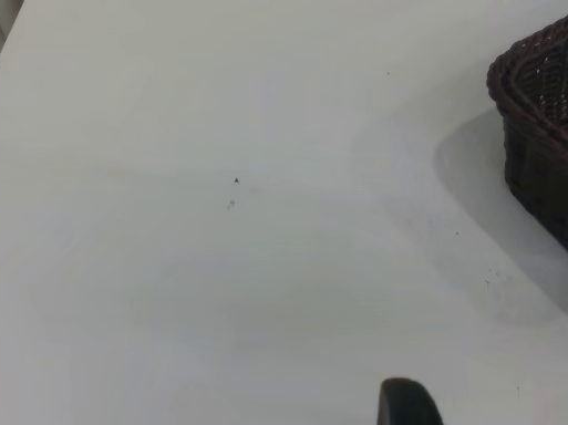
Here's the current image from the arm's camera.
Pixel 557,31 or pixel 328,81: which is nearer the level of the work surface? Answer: Pixel 328,81.
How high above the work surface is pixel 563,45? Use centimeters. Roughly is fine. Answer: 8 cm.
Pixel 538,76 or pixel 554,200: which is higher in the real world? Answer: Pixel 538,76.
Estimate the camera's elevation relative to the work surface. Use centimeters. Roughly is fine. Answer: 42 cm.
